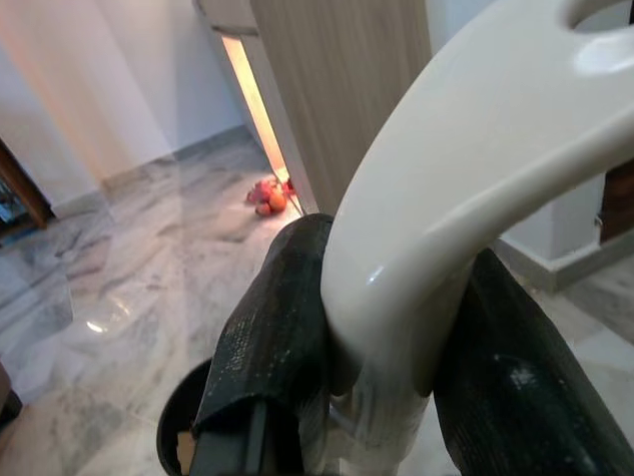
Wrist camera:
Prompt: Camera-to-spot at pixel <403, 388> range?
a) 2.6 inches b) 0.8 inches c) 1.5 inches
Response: a)

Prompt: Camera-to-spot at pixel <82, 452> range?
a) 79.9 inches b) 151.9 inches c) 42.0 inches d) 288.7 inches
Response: c)

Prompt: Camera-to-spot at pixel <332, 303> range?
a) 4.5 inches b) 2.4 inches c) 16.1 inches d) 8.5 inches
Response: b)

